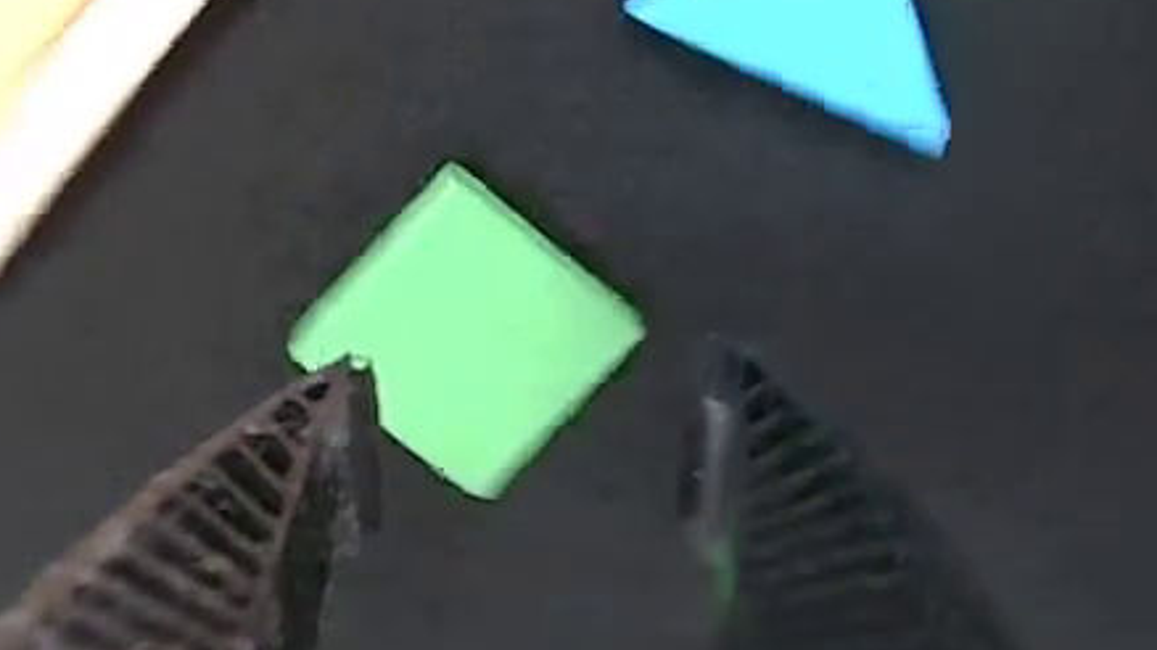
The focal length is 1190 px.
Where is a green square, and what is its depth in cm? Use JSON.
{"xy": [466, 321], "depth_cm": 16.7}
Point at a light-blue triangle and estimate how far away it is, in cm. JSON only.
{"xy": [817, 19], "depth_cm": 15.6}
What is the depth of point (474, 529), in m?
0.19
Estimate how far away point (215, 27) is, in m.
0.16
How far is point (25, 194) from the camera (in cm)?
16.2
